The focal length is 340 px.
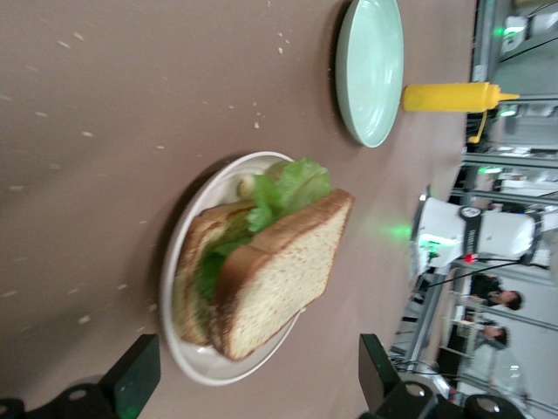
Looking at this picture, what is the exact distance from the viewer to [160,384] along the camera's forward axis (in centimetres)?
26.2

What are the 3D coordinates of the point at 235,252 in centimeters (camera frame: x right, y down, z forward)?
(-3.1, 2.6, 22.6)

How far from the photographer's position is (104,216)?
0.206 metres

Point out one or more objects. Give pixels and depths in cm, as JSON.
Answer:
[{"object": "beige plate", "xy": [187, 353], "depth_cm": 26.1}, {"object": "sandwich", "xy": [262, 266], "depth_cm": 21.9}]

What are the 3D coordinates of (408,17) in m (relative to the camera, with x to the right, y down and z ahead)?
(0.228, -0.352, 0.602)

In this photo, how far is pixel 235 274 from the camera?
0.704 feet

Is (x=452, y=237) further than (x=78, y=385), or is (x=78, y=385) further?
(x=452, y=237)

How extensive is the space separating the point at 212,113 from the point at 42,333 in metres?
0.183

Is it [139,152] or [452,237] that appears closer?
[139,152]

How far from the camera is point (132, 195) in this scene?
0.718 ft

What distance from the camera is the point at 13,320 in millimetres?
175

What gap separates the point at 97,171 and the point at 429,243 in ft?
2.890

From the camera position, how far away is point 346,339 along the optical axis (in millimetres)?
595

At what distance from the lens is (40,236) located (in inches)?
7.03

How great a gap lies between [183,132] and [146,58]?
0.174 ft

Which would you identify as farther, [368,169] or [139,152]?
[368,169]

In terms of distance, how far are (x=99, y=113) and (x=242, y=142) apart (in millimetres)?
126

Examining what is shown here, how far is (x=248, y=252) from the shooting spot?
0.225m
